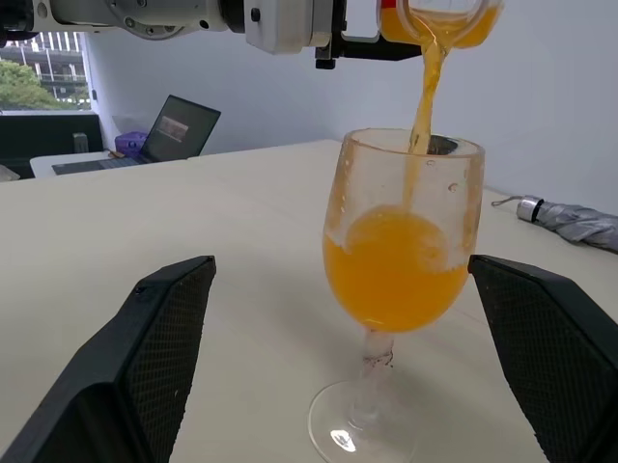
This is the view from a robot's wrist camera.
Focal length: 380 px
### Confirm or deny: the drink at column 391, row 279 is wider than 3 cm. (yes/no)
Yes

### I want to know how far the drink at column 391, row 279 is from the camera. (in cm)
16.7

